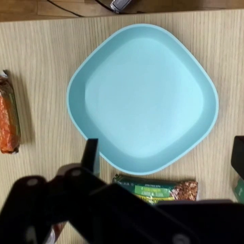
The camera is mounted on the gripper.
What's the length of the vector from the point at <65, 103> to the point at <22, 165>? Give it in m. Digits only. 0.139
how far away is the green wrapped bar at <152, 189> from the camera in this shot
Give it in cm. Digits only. 37.5
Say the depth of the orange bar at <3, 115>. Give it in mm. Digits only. 364
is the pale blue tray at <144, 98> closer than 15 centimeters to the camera no
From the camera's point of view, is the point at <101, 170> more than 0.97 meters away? no
